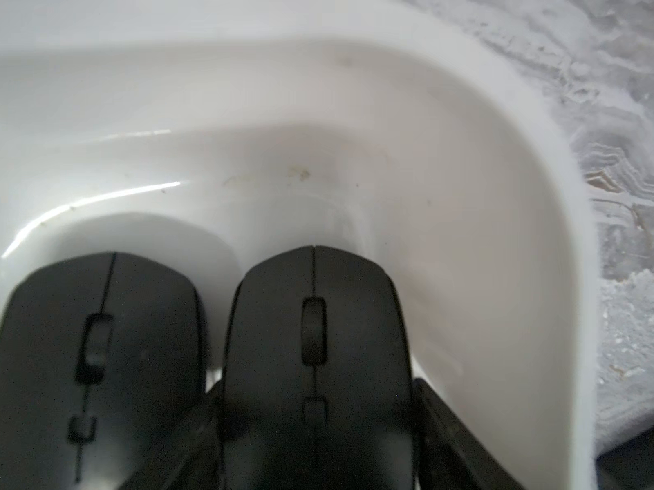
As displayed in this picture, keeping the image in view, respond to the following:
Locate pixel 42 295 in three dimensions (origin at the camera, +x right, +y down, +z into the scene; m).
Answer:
(-0.086, 0.014, 0.082)

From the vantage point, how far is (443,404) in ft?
0.28

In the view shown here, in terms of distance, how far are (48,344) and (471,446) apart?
0.394ft

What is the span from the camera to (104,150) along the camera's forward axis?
0.254ft

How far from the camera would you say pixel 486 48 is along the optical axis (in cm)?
11.1

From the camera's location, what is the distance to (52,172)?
0.08 metres

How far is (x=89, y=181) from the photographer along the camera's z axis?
0.08m

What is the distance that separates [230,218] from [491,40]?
0.12 meters

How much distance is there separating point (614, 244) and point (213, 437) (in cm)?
19.9

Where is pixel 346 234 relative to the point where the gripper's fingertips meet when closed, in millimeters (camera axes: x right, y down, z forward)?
(8, -53, 8)

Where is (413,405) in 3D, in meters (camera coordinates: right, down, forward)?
(0.026, 0.045, 0.085)

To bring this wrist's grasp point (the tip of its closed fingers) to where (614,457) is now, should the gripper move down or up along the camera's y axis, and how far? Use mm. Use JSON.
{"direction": "down", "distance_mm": 64}

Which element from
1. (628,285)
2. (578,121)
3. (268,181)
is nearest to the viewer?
(268,181)

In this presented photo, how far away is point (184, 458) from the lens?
0.07 m

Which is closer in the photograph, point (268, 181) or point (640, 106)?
point (268, 181)

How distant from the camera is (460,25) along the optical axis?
10.7cm

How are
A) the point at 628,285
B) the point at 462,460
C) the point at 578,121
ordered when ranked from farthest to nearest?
the point at 628,285 → the point at 578,121 → the point at 462,460

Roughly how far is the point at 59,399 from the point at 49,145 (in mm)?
66

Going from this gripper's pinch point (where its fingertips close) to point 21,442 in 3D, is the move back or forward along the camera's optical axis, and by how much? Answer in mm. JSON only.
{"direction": "back", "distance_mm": 22}

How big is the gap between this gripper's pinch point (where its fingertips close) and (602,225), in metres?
0.16

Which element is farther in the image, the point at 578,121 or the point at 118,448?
the point at 578,121

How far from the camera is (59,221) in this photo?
0.270ft

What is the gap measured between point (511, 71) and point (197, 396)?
0.546ft

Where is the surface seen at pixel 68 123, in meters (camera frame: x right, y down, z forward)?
(-0.069, -0.030, 0.071)

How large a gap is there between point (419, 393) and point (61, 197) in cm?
12.4

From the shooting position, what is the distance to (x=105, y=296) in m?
0.08

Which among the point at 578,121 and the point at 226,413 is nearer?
the point at 226,413
